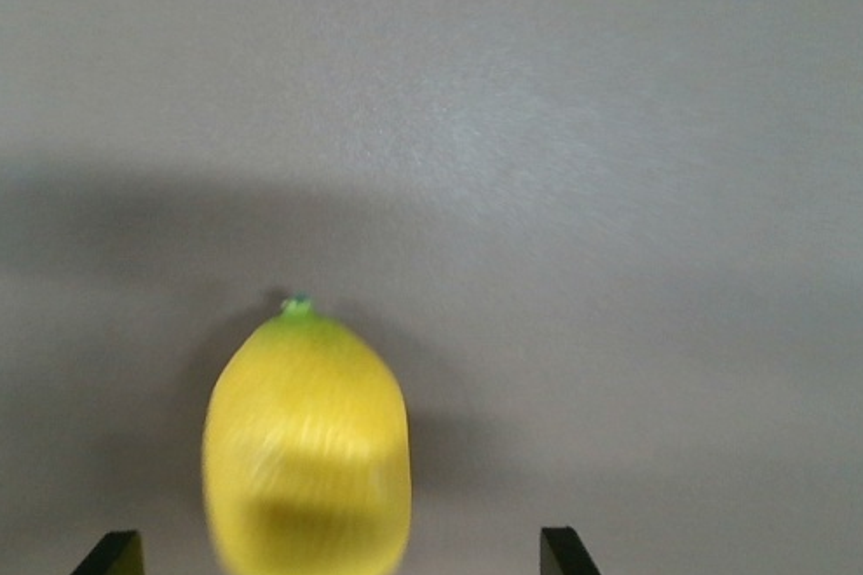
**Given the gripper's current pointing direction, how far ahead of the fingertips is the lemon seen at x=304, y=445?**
It's 13 millimetres.

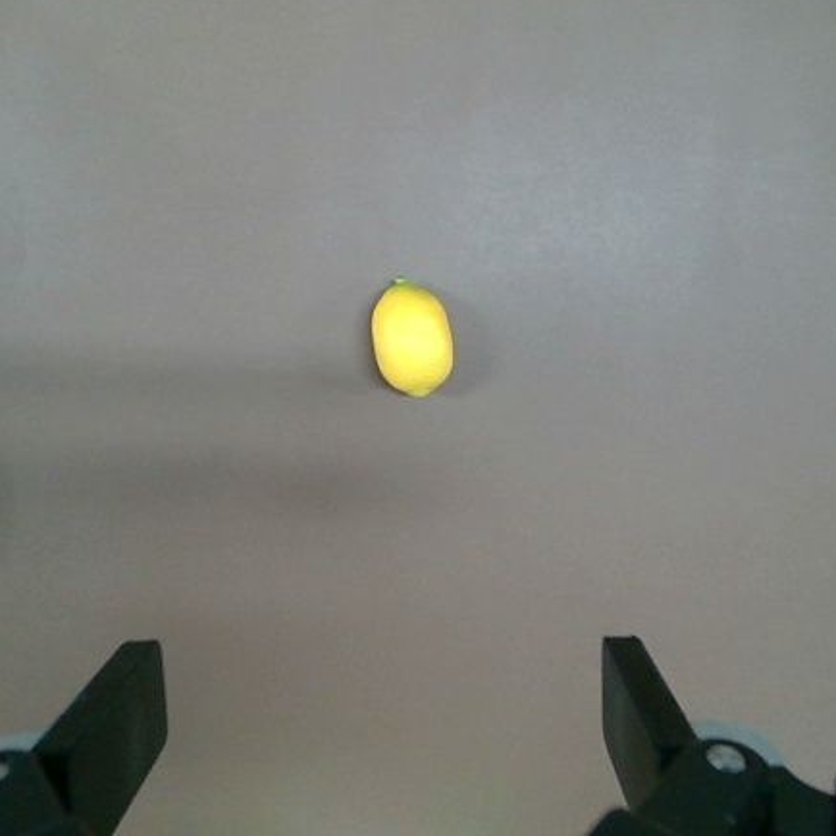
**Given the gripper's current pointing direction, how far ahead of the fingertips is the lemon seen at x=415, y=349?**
It's 398 millimetres.

